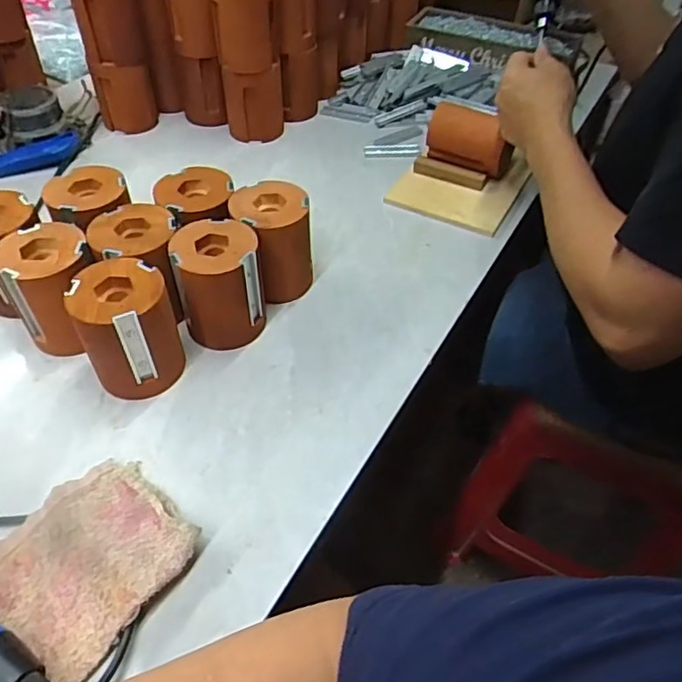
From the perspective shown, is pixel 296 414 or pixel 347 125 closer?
pixel 296 414

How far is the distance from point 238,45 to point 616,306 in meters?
0.566

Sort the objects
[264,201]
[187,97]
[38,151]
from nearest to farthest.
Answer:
1. [264,201]
2. [38,151]
3. [187,97]

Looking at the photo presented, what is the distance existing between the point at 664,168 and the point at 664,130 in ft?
0.120

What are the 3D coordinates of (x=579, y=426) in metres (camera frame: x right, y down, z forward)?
(0.336, 0.121, 0.814)

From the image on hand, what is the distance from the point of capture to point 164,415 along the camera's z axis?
0.510m

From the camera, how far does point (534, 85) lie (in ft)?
1.921

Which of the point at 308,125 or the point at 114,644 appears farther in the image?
the point at 308,125

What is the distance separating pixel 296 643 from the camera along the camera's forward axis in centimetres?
29.0

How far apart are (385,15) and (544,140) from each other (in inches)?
21.50

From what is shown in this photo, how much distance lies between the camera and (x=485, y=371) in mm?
793

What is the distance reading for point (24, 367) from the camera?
1.773ft

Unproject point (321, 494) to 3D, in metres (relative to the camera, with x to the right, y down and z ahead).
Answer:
(-0.016, 0.123, 0.465)

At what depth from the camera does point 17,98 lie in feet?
2.496

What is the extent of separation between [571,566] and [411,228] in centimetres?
66.5

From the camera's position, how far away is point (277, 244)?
0.541m

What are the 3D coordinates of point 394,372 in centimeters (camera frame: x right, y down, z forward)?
(5.0, 3.0, 54.2)

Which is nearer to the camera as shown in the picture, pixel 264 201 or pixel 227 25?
pixel 264 201

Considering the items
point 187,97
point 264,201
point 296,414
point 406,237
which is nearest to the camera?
point 296,414

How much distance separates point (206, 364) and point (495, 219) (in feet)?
1.258

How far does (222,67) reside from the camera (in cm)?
76.3

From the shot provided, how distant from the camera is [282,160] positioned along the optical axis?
0.790 m

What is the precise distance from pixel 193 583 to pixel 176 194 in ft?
1.180
